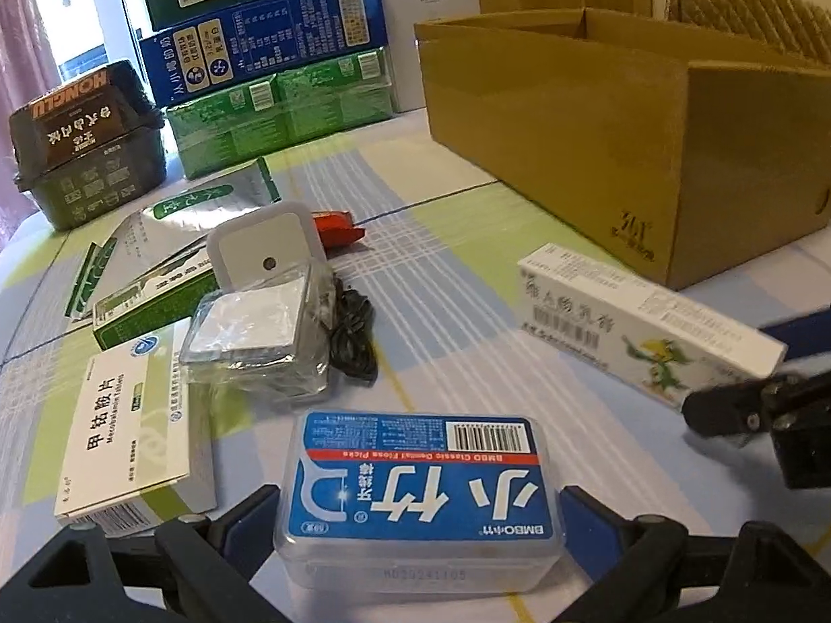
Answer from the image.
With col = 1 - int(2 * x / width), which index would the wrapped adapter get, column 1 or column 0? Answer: column 1
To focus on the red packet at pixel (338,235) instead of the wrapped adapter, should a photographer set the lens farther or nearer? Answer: farther
